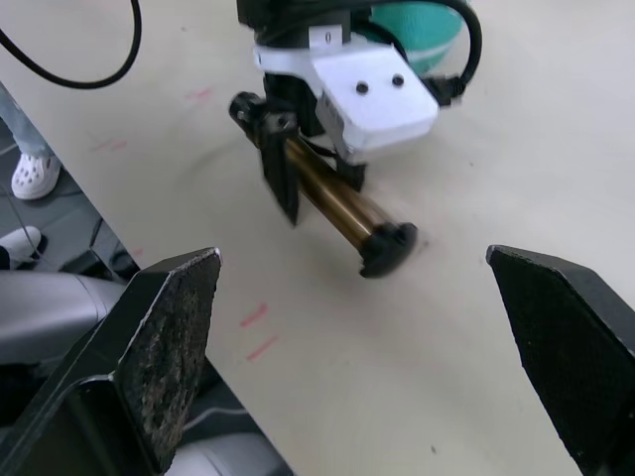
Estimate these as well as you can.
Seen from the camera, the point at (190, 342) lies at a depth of 0.078 metres.
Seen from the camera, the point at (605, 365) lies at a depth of 0.061 metres.
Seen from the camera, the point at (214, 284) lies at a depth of 0.095 metres.
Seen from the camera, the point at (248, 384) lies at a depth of 0.223 metres.
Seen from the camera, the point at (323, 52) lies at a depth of 0.181 metres.
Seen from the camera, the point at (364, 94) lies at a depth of 0.161 metres.
